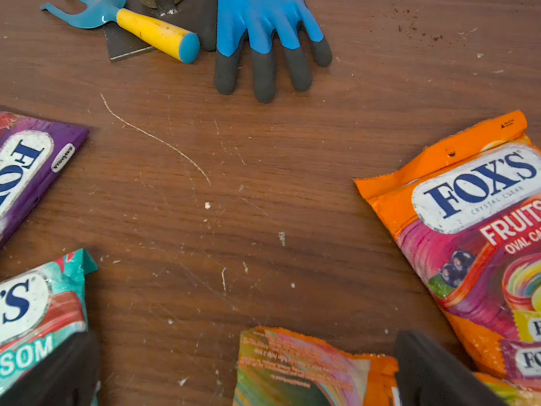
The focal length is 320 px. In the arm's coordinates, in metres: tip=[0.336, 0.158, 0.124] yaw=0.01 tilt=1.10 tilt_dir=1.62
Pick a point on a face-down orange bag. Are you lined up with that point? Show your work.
Face-down orange bag: at (296, 390)
Spot straight below the gripper: (247, 381)
Offset right in the image ≈ 0.025 m
Offset up in the image ≈ -0.003 m
Image right, in the arm's axes = (cos(yaw), sin(yaw)) = (cos(0.01), sin(0.01)) = (1.000, 0.010)
Image up, in the arm's axes = (-sin(yaw), cos(yaw)) = (-0.010, 1.000)
Move = offset right × image right + offset up × image up = 0.025 × (1.000, 0.010) + (-0.003) × (-0.010, 1.000) = (0.025, -0.003) m
Goal = tip + move = (0.336, 0.158) + (0.025, -0.003) = (0.361, 0.155) m
Length of the move = √(0.025² + (-0.003)²) = 0.025 m
Lined up (within 0.02 m)? 0.025 ≥ 0.02, so no
